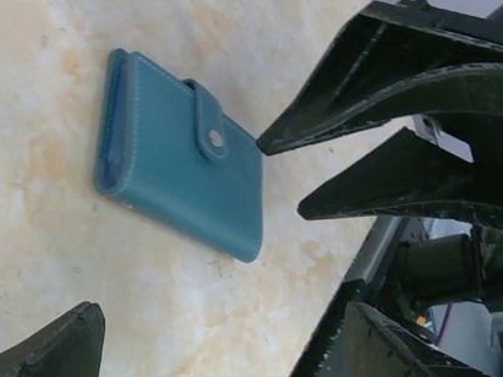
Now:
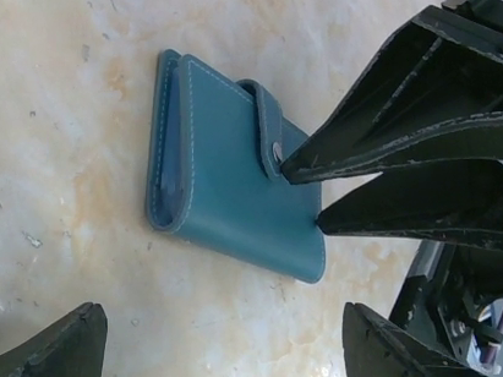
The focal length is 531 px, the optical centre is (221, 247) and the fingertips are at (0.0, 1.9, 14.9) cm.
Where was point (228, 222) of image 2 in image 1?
[169, 195]
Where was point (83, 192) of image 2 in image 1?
[37, 153]
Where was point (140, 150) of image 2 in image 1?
[90, 126]
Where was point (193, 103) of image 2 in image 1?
[139, 91]
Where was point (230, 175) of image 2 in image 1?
[170, 154]
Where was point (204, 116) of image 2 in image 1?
[149, 103]
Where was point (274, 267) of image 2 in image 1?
[211, 243]
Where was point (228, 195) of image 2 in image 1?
[168, 171]
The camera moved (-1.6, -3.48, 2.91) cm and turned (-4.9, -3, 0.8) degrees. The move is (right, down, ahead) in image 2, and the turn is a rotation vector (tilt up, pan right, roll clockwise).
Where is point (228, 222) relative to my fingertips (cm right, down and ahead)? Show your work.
Same point in image 1: (169, 195)
Lens distortion: small
Corrected for the turn = (169, 195) rotated by (4.9, 3, -0.8) degrees = (195, 149)
Disparity in y = 149 - 222 = -73 px
Pixels from centre = 149 - 247 = -98 px
Depth = (focal length * move down - pixels from centre * move ahead) / disparity = (531 * (-3.48) - (-98) * 2.91) / (-73) = (-1847.88 - (-285.18)) / (-73) = -1562.7 / (-73) = 21.4 cm
Right of the camera = (x - centre x) * depth / focal length = (228 - 221) * 21.4 / 531 = 0.3 cm
Down from the camera = (y - centre y) * depth / focal length = (222 - 247) * 21.4 / 531 = -1.0 cm
From the fingertips = (right, down, depth) - fingertips = (0.3, -1.0, 21.4) - (0.0, 1.9, 14.9) = (0.3, -2.9, 6.5) cm
Between the fingers? no
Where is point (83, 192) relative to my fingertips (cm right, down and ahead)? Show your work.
Same point in image 1: (37, 153)
Lens distortion: small
Corrected for the turn = (37, 153) rotated by (4.9, 3, -0.8) degrees = (63, 110)
Disparity in y = 110 - 192 = -82 px
Pixels from centre = 110 - 247 = -137 px
Depth = (focal length * move down - pixels from centre * move ahead) / disparity = (531 * (-3.48) - (-137) * 2.91) / (-82) = (-1847.88 - (-398.67)) / (-82) = -1449.21 / (-82) = 17.7 cm
Right of the camera = (x - centre x) * depth / focal length = (83 - 221) * 17.7 / 531 = -4.6 cm
Down from the camera = (y - centre y) * depth / focal length = (192 - 247) * 17.7 / 531 = -1.8 cm
From the fingertips = (right, down, depth) - fingertips = (-4.6, -1.8, 17.7) - (0.0, 1.9, 14.9) = (-4.6, -3.7, 2.8) cm
Between the fingers? no
